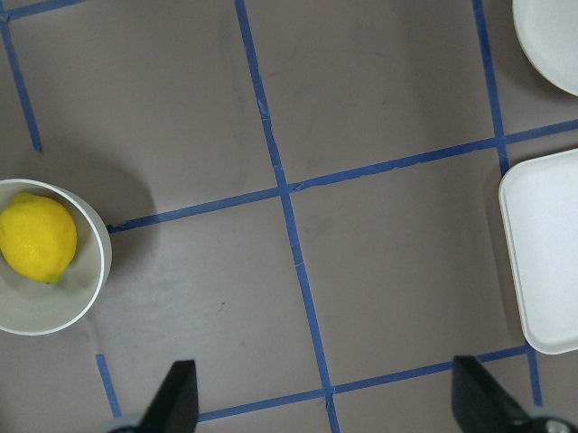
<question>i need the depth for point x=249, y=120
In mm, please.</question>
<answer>Approx. 442mm.</answer>
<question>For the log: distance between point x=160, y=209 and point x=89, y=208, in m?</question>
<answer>Approx. 0.070m.</answer>
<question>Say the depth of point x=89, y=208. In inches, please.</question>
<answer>Approx. 16.3in.</answer>
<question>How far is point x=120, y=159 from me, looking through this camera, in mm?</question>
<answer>Approx. 448mm.</answer>
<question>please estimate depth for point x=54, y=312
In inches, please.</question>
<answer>Approx. 17.0in.</answer>
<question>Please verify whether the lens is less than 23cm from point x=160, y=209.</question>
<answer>No.</answer>
